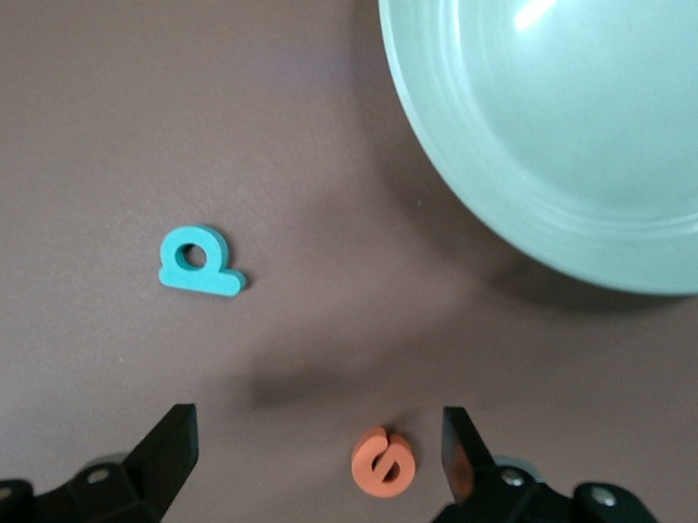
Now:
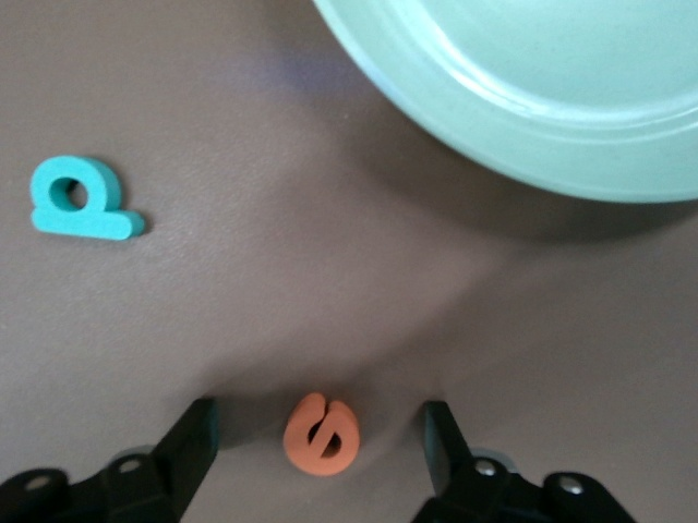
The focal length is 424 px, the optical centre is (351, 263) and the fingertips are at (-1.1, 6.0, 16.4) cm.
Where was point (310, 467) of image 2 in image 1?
[373, 490]
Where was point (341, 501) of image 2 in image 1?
[396, 520]
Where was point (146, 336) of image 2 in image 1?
[243, 372]
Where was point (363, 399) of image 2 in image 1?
[417, 433]
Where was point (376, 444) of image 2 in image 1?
[428, 471]
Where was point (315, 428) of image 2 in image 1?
[378, 458]
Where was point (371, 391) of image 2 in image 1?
[424, 427]
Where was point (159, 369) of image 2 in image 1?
[250, 402]
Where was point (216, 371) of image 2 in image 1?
[294, 406]
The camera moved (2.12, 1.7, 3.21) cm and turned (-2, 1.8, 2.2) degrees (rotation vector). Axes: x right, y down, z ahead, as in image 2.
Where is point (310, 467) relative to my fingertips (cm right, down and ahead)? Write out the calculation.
Match in image 1: (373, 490)
Lens distortion: small
Corrected for the turn = (373, 490) rotated by (2, -1.8, -2.2) degrees = (368, 470)
Parallax in x = 368 − 310 = 58 px
Pixels from centre = 368 − 351 = 17 px
Depth = (focal length × move right − pixels from centre × move ahead) ÷ parallax = (424 × 2.12 − 17 × 3.21) ÷ 58 = (898.88 − 54.57) ÷ 58 = 844.31 ÷ 58 = 14.6 cm
Right of the camera = (x − centre x) × depth ÷ focal length = (310 − 351) × 14.6 ÷ 424 = -1.4 cm
Down from the camera = (y − centre y) × depth ÷ focal length = (467 − 263) × 14.6 ÷ 424 = 7.0 cm
Offset = (right, down, depth) − fingertips = (-1.4, 7.0, 14.6) − (-1.1, 6.0, 16.4) = (-0.3, 1.0, -1.8) cm
Between the fingers? yes
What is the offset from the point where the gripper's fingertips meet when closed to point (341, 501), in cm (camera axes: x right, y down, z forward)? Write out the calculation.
Match in image 1: (396, 520)
Lens distortion: small
Corrected for the turn = (396, 520) rotated by (2, -1.8, -2.2) degrees = (391, 498)
Parallax in x = 391 − 341 = 50 px
Pixels from centre = 391 − 351 = 40 px
Depth = (focal length × move right − pixels from centre × move ahead) ÷ parallax = (424 × 2.12 − 40 × 3.21) ÷ 50 = (898.88 − 128.4) ÷ 50 = 770.48 ÷ 50 = 15.4 cm
Right of the camera ≈ -0.4 cm
Down from the camera ≈ 8.8 cm
Offset = (right, down, depth) − fingertips = (-0.4, 8.8, 15.4) − (-1.1, 6.0, 16.4) = (0.7, 2.8, -1.0) cm
Between the fingers? no
